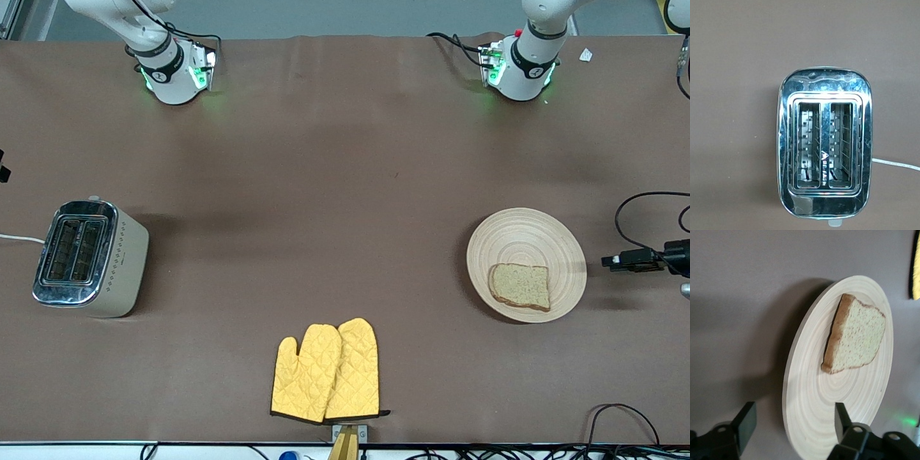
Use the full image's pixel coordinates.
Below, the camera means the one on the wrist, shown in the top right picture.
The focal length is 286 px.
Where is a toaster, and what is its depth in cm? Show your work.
Pixel: (824, 144)
Endpoints: (824, 67), (824, 218)
Size in the image = 218 - 67 = 151 px
True size ~ 24.5 cm
Distance from the camera = focal length * true size / size in the image = 286 * 24.5 / 151 = 46.4 cm
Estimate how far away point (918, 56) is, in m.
0.63
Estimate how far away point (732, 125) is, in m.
0.64
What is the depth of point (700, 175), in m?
0.64
